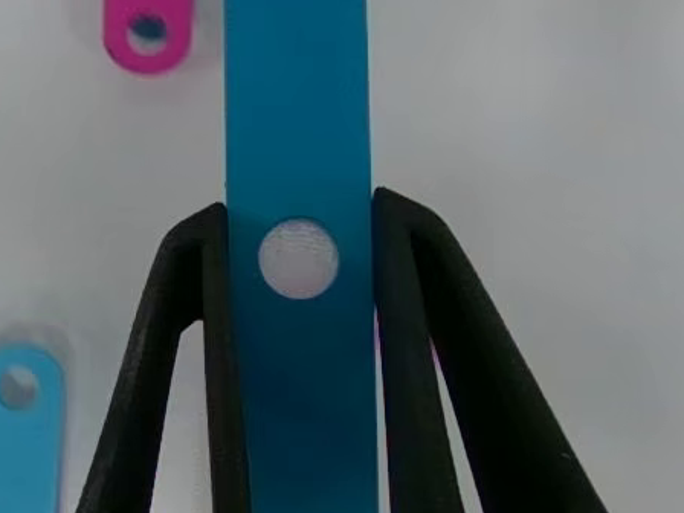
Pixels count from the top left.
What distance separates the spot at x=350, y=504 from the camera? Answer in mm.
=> about 130 mm
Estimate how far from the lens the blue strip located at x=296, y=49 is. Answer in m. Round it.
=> about 0.14 m
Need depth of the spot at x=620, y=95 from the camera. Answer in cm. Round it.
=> about 25 cm
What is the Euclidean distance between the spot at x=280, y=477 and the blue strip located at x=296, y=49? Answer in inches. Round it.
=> about 2 in
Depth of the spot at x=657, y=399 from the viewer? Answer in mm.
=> about 246 mm
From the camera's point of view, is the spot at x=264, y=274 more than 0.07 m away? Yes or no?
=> yes
